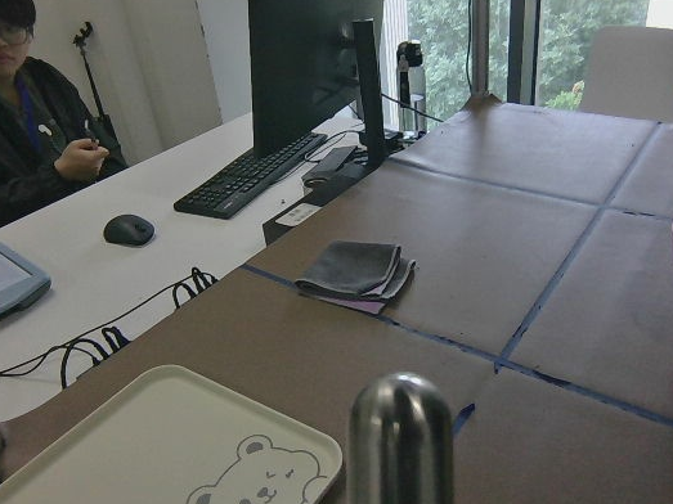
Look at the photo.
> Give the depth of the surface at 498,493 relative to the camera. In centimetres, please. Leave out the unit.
51.4
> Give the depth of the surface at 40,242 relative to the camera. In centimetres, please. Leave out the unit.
121.2
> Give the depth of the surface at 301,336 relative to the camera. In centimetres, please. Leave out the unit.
72.3
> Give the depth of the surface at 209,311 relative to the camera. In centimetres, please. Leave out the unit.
78.6
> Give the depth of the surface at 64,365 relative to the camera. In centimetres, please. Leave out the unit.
85.1
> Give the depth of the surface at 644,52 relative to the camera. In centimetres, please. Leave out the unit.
206.9
